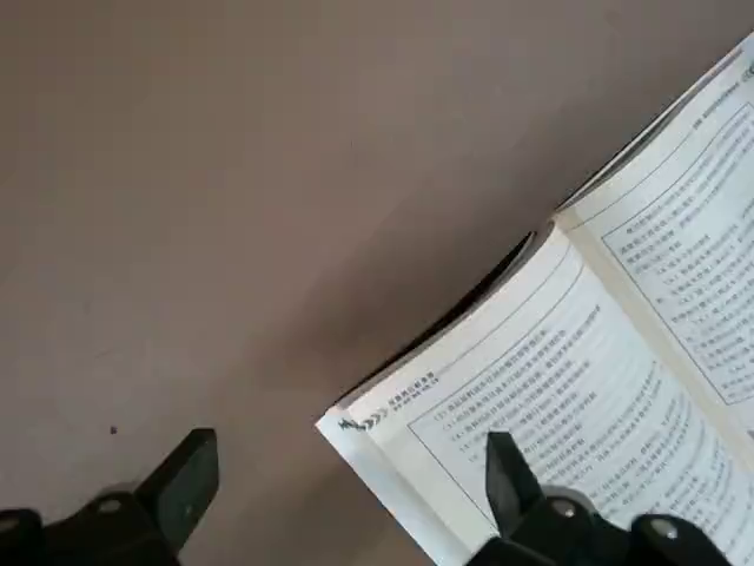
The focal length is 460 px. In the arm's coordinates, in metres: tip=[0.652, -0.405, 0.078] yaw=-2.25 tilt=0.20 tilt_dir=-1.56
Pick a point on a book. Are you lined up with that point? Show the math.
Book: at (589, 355)
Going straight down, the gripper lands at: (343, 391)
Offset right in the picture: about 0.113 m
Offset up in the picture: about 0.019 m
Picture right, in the arm's axes = (cos(yaw), sin(yaw)) = (cos(-2.25), sin(-2.25)) = (-0.628, -0.778)
Picture up, in the arm's axes = (-sin(yaw), cos(yaw)) = (0.778, -0.628)
Move = offset right * picture right + offset up * picture up = 0.113 * (-0.628, -0.778) + 0.019 * (0.778, -0.628) = (-0.056, -0.100) m
Goal = tip + move = (0.652, -0.405) + (-0.056, -0.100) = (0.596, -0.505) m
Length of the move = sqrt((-0.056)^2 + (-0.100)^2) = 0.115 m
Lined up (within 0.02 m)? 0.115 >= 0.02, so no
